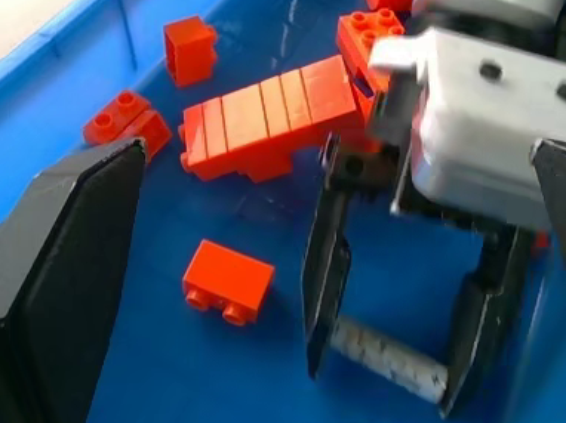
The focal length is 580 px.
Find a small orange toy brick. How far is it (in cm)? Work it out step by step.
Pixel: (225, 280)
Edges: (188, 269), (262, 299)
Size in pixels = sqrt((262 - 188)**2 + (299 - 269)**2) = 80 px
Real size ~ 2.8 cm
Depth = focal length * real size / size in pixels = 580 * 2.8 / 80 = 20.3 cm
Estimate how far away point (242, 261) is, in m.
0.202
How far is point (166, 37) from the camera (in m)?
0.250
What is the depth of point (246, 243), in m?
0.220
